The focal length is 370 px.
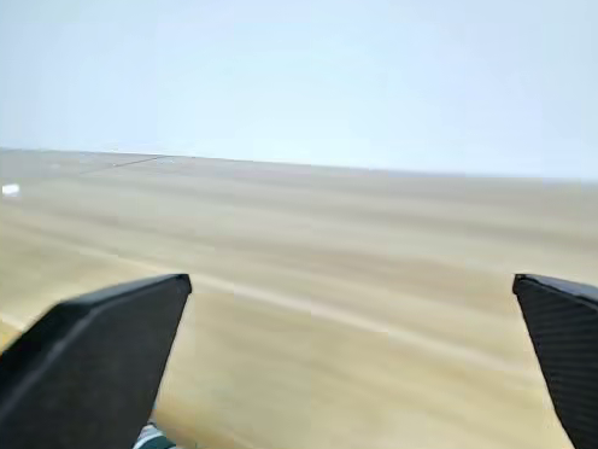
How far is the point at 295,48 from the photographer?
2.151ft

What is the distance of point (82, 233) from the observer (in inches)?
17.84

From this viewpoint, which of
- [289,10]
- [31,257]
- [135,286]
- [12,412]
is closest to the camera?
[12,412]

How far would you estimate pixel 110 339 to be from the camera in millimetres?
63

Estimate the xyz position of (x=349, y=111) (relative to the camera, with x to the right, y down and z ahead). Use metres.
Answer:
(0.088, -0.195, 0.654)

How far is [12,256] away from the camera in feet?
1.341

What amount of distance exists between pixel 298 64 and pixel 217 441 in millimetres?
613

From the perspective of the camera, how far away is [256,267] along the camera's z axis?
366 millimetres

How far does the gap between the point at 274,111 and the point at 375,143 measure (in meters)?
0.201

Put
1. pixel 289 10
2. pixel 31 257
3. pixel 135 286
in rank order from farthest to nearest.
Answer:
1. pixel 289 10
2. pixel 31 257
3. pixel 135 286

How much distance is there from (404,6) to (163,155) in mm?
560

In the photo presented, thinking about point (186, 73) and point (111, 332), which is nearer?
point (111, 332)

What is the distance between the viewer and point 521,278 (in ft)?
0.295

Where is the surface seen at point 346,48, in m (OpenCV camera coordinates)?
(0.079, -0.284, 0.622)

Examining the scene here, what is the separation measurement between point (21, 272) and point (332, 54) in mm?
535

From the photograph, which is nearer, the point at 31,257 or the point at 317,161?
the point at 31,257

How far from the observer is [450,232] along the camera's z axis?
1.372 ft

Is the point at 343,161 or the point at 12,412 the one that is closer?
the point at 12,412

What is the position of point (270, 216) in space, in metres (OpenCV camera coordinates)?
(-0.037, -0.010, 0.486)

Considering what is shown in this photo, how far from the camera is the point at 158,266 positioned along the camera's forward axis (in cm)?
36.9

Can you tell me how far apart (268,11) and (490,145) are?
428 millimetres

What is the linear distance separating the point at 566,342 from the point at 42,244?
502 mm

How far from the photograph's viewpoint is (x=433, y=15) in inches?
21.91
